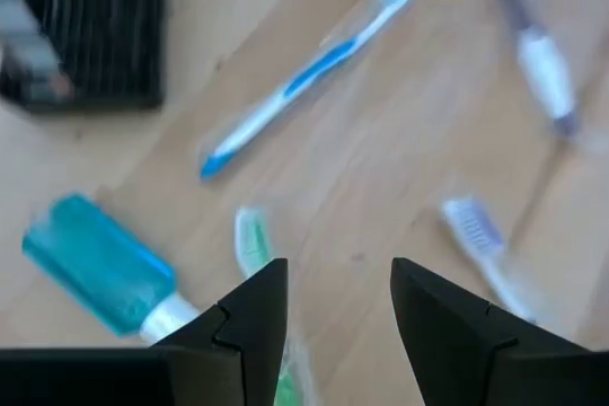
Query: Seen from the camera, would moving rightward make the gripper's sideways miss of the white cap @ (171, 315) worse?
Result: Yes
Query: If someone who confuses left with right were asked to point at the object on the right here, which would they point at, the toothbrush @ (287, 94) or the white cap @ (171, 315)?
Result: The white cap
